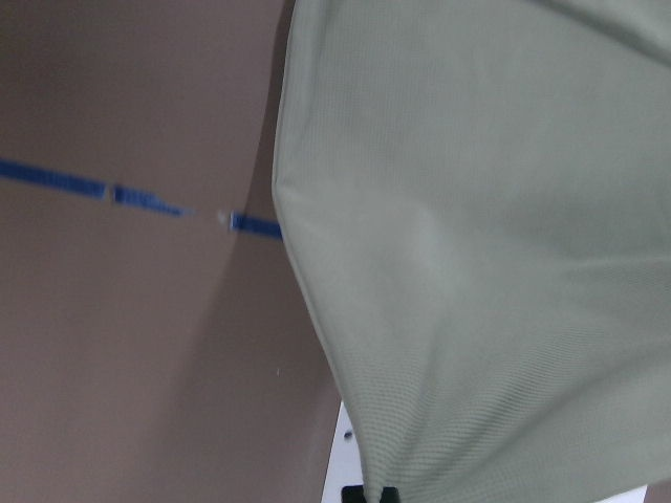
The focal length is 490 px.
Report the depth value at pixel (226, 26). Report lengths in inches. A rough figure will do.
Answer: ~12 inches
What's the depth to pixel (445, 155) in inches? A rough figure will do.
Answer: ~13 inches
From the viewpoint of this shot, is pixel (421, 36) under 30 inches away?
Answer: Yes
camera to pixel (226, 91) distance pls
Report lengths in inches. A rough figure will do.
Answer: ~12 inches
How far away from the viewer does pixel (77, 264) sit in inches? A rough figure will do.
Answer: ~12 inches
